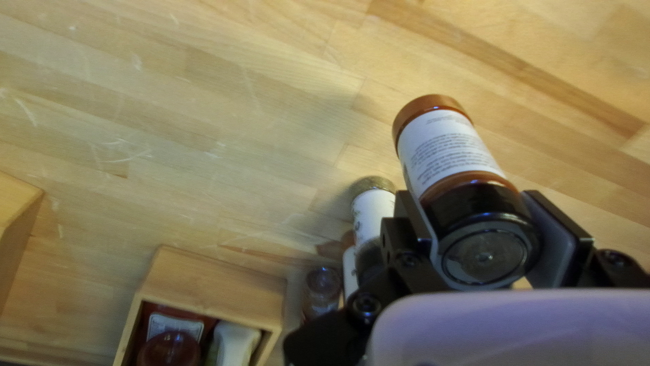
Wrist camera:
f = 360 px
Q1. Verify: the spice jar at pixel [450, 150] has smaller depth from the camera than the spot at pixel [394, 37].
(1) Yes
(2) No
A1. (1)

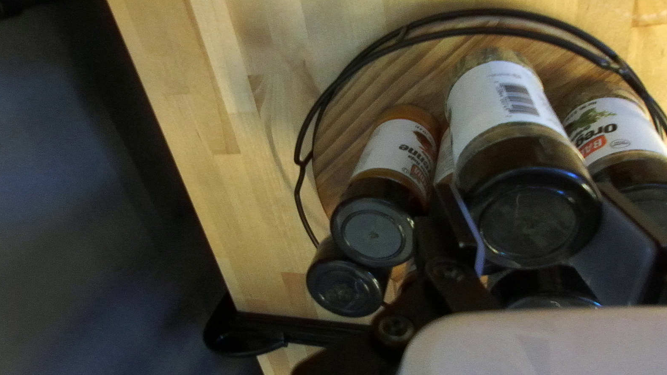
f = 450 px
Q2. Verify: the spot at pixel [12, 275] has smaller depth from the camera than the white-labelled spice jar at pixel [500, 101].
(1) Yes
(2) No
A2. (2)

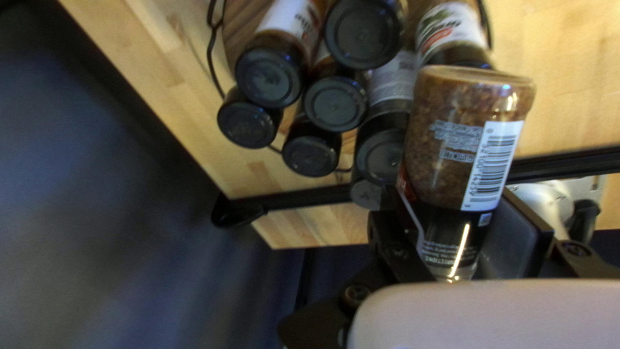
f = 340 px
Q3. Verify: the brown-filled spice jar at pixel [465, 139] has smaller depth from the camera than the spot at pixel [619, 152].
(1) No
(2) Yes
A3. (2)

